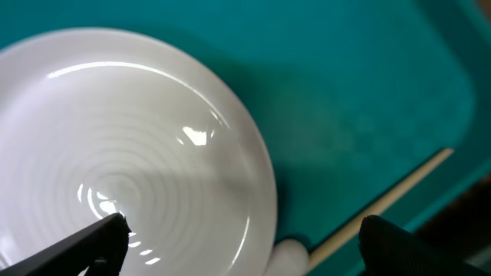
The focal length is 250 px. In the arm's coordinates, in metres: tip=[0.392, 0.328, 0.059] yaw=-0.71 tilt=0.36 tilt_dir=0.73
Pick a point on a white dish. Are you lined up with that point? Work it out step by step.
White dish: at (132, 141)
Going straight down, the gripper lands at: (239, 189)
Offset right in the picture ~ -0.064 m
Offset up in the picture ~ 0.028 m
Picture right, in the arm's axes = (cos(yaw), sin(yaw)) = (cos(-0.71), sin(-0.71)) = (0.758, -0.652)
Picture up, in the arm's axes = (-sin(yaw), cos(yaw)) = (0.652, 0.758)
Move = offset right * picture right + offset up * picture up = -0.064 * (0.758, -0.652) + 0.028 * (0.652, 0.758) = (-0.030, 0.063) m
Target = tip + move = (0.392, 0.328) + (-0.030, 0.063) = (0.362, 0.391) m
Distance to move = sqrt((-0.030)**2 + 0.063**2) = 0.070 m
Lined up (within 0.02 m)? 0.070 >= 0.02, so no
